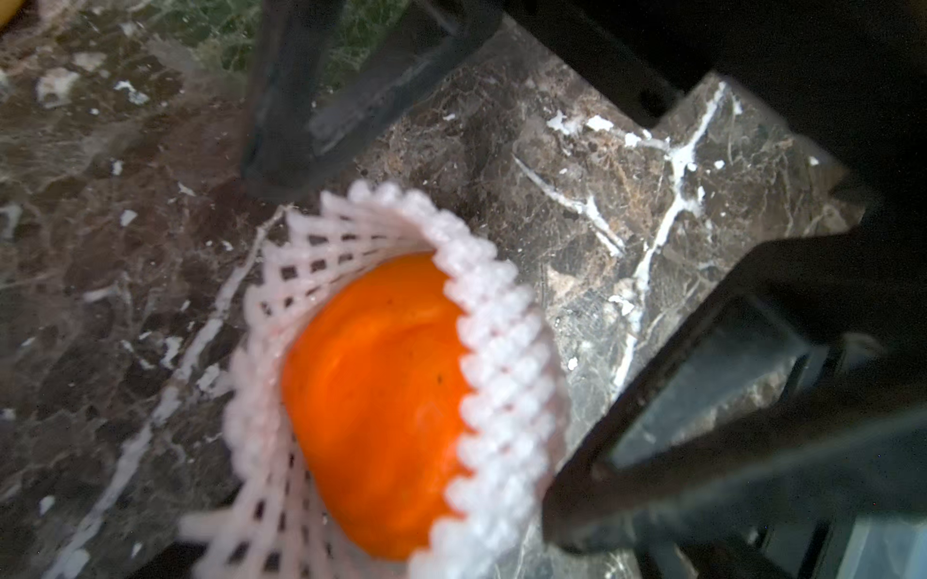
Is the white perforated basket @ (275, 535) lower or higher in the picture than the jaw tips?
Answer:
Lower
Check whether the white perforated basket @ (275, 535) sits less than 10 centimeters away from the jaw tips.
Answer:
Yes
